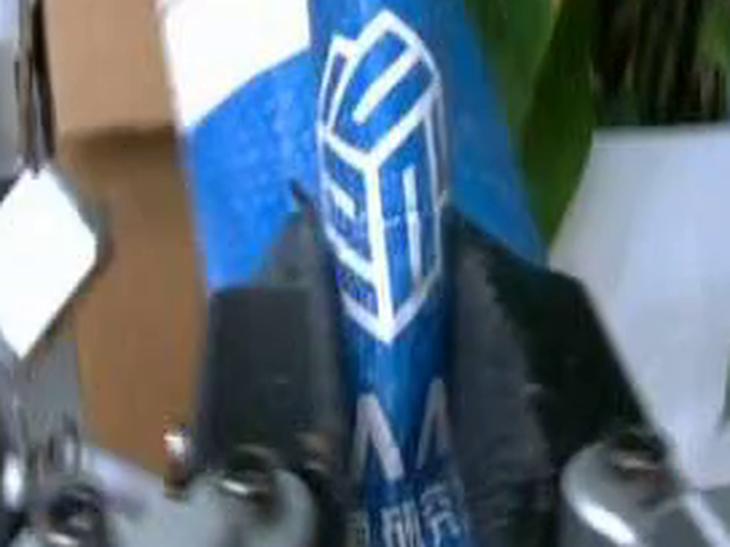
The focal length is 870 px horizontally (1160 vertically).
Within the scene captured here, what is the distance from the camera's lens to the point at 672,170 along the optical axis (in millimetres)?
580

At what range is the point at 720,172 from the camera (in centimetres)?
58.0

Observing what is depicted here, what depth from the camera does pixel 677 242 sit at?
59.1 centimetres

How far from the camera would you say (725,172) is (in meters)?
0.580

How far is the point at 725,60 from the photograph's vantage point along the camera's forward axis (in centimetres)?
57.2

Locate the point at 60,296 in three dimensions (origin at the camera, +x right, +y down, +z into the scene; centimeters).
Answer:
(-10.6, 0.6, 29.4)

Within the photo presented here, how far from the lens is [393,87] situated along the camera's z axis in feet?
0.438

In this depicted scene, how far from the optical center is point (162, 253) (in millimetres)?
1182

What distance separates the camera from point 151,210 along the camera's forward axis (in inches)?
46.02

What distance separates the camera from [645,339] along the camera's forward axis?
606 mm
